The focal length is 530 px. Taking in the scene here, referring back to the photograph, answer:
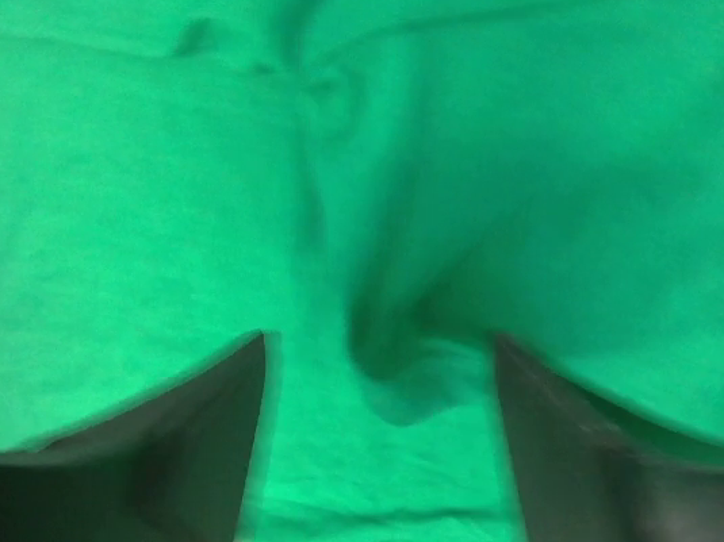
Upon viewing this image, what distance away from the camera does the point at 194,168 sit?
18.0 cm

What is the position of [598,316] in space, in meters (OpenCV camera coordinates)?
(0.076, 0.015, 0.168)

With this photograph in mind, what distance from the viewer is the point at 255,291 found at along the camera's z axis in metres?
0.20

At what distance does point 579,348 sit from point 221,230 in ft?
0.42

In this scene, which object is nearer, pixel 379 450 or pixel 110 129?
pixel 110 129

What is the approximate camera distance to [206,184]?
0.596 ft

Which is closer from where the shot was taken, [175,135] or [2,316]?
[175,135]

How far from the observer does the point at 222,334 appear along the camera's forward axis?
215mm

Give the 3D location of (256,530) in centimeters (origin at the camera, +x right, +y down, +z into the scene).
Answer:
(-5.5, 13.7, 27.9)

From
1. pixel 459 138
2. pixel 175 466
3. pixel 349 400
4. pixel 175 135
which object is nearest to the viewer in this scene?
pixel 175 466

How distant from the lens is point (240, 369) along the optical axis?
121 mm

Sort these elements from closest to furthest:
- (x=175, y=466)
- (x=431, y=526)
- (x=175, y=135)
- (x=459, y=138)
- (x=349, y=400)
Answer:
(x=175, y=466) → (x=459, y=138) → (x=175, y=135) → (x=349, y=400) → (x=431, y=526)

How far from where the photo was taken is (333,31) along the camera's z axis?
14.5cm

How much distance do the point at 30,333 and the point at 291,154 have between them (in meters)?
0.16

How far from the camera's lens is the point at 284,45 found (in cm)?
15.1

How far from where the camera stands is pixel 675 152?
13.6 centimetres

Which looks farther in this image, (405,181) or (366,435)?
(366,435)

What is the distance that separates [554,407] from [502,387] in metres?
0.04

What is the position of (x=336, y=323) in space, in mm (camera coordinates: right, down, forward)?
(-9, 19, 197)

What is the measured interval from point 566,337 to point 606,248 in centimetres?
3.4

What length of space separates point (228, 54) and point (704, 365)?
17.6 cm

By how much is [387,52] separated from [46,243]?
0.516ft

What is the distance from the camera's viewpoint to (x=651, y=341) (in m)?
0.17
